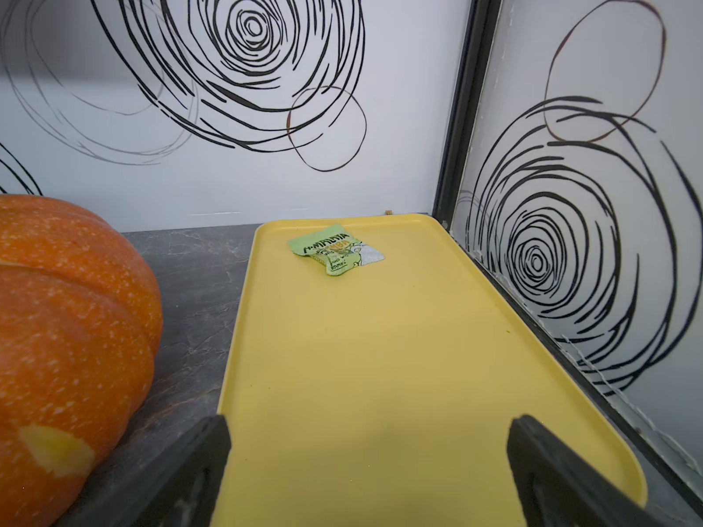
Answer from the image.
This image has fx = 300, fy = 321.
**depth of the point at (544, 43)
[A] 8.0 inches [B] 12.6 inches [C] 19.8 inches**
[B]

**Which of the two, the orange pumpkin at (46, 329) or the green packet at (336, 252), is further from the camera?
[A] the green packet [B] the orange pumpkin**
[A]

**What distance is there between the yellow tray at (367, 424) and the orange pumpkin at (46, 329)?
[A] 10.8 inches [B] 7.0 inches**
[B]

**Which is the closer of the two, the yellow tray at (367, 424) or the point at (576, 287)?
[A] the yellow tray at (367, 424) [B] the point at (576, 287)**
[A]

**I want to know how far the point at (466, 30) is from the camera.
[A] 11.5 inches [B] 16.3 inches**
[B]

